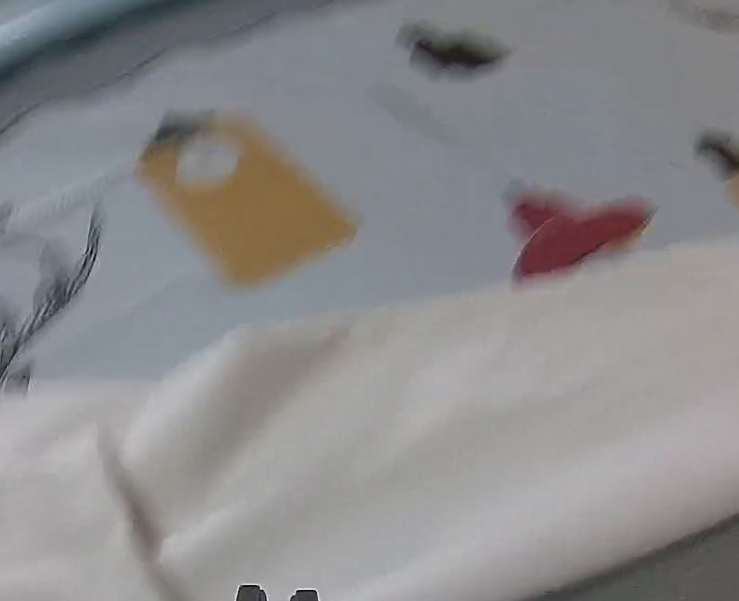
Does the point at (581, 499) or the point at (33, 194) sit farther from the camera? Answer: point at (33, 194)
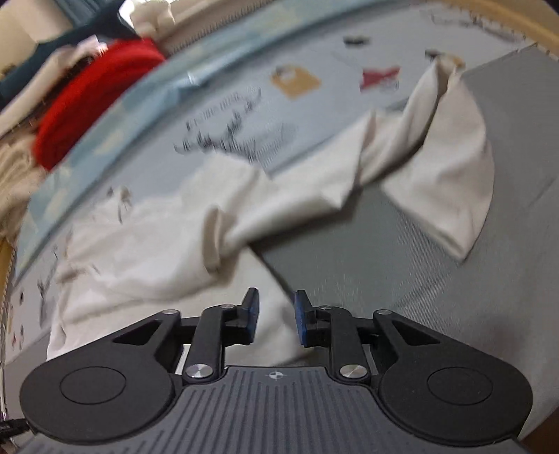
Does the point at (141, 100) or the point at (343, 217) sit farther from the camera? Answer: point at (141, 100)
